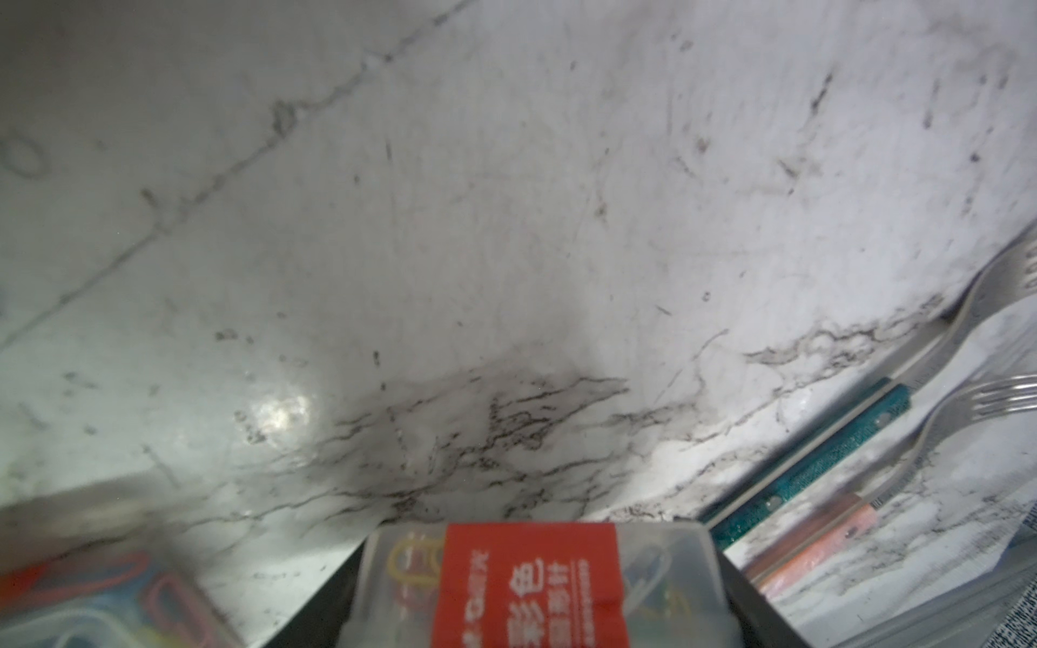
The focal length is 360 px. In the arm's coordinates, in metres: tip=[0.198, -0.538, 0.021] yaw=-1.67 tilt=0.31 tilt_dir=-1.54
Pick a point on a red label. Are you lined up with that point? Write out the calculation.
Red label: at (498, 599)
Spot straight below the gripper: (520, 507)
Offset right in the picture ~ -0.015 m
Offset up in the picture ~ 0.025 m, after correcting for the viewing angle (in raw pixels, the point is below the landing spot)
Picture right, in the arm's axes = (cos(yaw), sin(yaw)) = (cos(-1.67), sin(-1.67)) = (-0.099, -0.995)
Picture up, in the arm's axes = (-sin(yaw), cos(yaw)) = (0.995, -0.099)
Move = offset right * picture right + offset up * picture up = -0.015 * (-0.099, -0.995) + 0.025 * (0.995, -0.099) = (0.026, 0.012) m
New position = tip + move = (0.198, -0.538) + (0.026, 0.012) = (0.224, -0.526) m
Distance to move = sqrt(0.026**2 + 0.012**2) = 0.029 m
Lined up (within 0.02 m)? 0.029 >= 0.02, so no
